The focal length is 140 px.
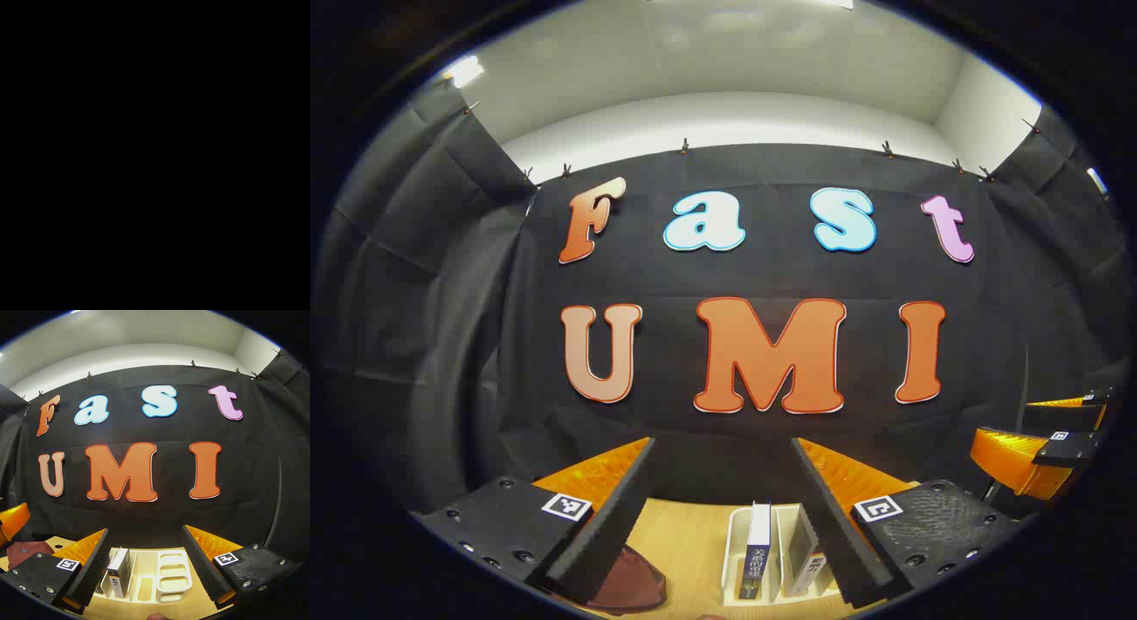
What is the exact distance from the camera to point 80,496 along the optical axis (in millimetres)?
627

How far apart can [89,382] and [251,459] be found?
116.4 centimetres

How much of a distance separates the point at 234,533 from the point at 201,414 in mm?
770

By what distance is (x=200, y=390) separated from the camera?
65.4cm

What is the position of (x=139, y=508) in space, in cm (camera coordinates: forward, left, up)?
(61.8, 7.1, -23.3)

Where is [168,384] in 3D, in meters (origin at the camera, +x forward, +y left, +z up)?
(0.678, -0.094, 0.538)

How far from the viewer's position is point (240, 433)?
61.1 cm

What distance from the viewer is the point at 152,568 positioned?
386 mm

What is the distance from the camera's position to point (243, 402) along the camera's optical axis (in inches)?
24.78

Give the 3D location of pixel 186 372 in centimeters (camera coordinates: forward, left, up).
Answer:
(68.5, -22.4, 68.2)

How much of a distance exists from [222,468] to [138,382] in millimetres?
725

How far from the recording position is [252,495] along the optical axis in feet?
1.967

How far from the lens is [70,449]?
650 mm

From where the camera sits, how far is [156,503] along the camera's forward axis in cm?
61.5

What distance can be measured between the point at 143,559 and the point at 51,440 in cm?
87.5

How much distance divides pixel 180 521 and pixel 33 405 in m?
1.448

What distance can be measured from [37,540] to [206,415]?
4.337 ft

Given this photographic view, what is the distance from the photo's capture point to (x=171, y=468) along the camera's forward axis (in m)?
0.612
